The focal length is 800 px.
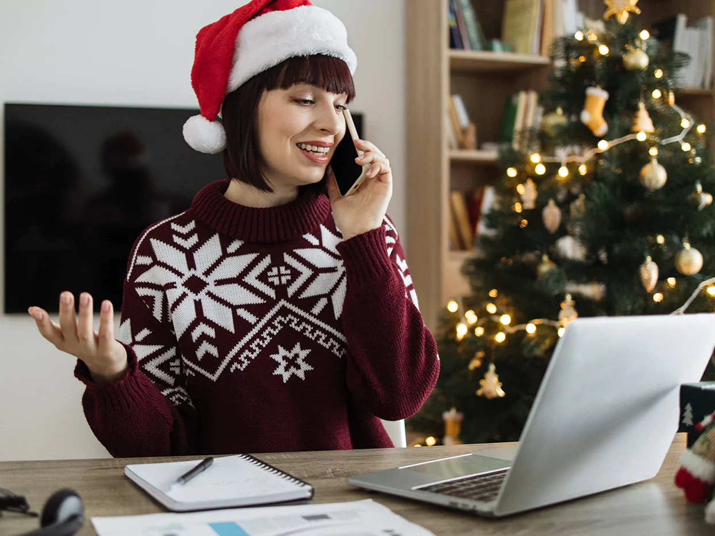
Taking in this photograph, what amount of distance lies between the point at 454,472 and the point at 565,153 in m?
2.34

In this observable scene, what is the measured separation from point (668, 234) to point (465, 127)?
1.08 meters

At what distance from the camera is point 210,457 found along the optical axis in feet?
2.99

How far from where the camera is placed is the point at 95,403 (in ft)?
3.29

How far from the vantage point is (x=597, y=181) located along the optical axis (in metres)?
2.20

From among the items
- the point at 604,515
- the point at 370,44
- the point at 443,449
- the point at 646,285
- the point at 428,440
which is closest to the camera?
the point at 604,515

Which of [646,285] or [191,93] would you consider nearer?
[646,285]

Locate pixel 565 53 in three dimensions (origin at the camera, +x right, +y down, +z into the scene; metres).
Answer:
(0.60, -0.62, 2.34)

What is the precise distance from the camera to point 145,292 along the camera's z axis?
1.27 metres

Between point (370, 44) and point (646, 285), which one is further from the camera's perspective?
point (370, 44)

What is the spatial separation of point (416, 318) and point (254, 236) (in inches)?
11.6

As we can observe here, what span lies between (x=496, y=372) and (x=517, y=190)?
0.54 m

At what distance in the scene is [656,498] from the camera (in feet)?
2.69

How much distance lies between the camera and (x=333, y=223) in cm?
136

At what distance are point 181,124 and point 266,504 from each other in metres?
2.32

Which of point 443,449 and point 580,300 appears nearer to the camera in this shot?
point 443,449

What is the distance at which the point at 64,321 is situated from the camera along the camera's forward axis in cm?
85

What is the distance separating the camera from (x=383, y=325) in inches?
46.0

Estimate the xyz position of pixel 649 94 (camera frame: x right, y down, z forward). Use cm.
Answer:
(82, -49, 227)

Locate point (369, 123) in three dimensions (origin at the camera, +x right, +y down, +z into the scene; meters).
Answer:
(0.05, -0.58, 3.19)

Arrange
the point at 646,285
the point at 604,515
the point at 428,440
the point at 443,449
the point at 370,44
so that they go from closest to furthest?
the point at 604,515
the point at 443,449
the point at 646,285
the point at 428,440
the point at 370,44

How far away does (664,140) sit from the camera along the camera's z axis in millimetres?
2250

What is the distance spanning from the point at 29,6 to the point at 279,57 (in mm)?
2031
